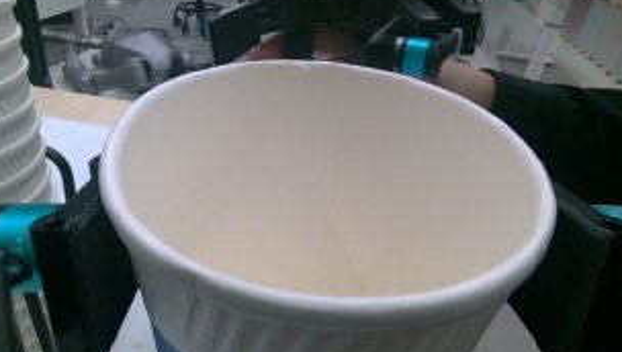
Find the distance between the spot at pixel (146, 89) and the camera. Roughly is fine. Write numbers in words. one thousand eight hundred eighty-seven millimetres
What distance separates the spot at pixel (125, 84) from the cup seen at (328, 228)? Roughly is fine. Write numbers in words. one thousand nine hundred seventy-three millimetres
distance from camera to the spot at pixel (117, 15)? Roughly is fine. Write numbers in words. two thousand nine hundred two millimetres
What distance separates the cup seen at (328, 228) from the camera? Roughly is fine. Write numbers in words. one hundred ten millimetres
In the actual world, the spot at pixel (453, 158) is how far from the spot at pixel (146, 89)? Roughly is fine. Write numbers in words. one thousand nine hundred eighty-nine millimetres
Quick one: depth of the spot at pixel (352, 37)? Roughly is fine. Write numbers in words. two hundred fifty-four millimetres
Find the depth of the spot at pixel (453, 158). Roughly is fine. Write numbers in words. eighty-eight millimetres
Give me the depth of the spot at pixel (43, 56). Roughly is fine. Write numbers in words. one thousand one hundred ninety-seven millimetres
